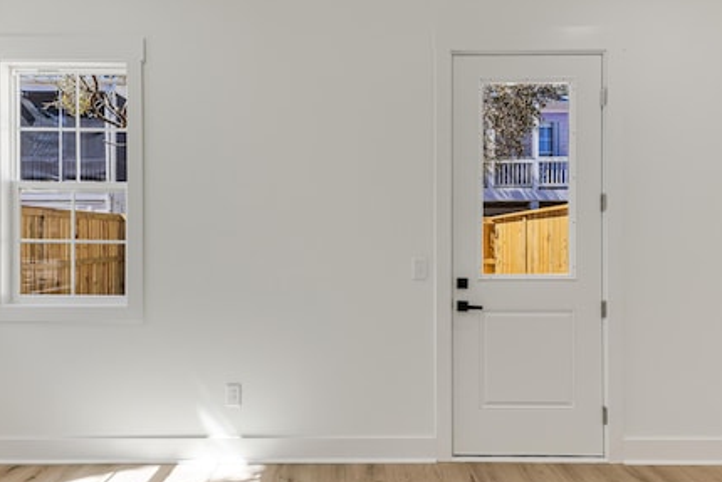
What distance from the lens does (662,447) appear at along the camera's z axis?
3563 millimetres

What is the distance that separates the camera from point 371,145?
360cm

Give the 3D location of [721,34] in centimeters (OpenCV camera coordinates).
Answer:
(198, -114, 361)

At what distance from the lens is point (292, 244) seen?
142 inches

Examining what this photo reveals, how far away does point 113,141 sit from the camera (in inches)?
145

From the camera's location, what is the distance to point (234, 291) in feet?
11.8

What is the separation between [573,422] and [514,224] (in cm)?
114

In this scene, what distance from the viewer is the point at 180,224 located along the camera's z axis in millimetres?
3595

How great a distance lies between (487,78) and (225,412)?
7.70 feet

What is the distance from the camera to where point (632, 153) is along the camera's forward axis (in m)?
3.60

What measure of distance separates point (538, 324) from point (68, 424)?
2.65 metres

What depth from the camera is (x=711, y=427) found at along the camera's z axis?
11.7 ft

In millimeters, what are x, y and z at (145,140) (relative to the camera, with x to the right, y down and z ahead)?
(-1189, -555, 3592)

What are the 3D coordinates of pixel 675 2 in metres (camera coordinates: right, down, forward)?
(1.74, -1.31, 3.62)

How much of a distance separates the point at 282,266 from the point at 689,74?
2.48 m

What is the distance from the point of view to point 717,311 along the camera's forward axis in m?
3.59

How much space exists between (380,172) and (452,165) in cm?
40

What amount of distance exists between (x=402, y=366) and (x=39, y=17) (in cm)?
277
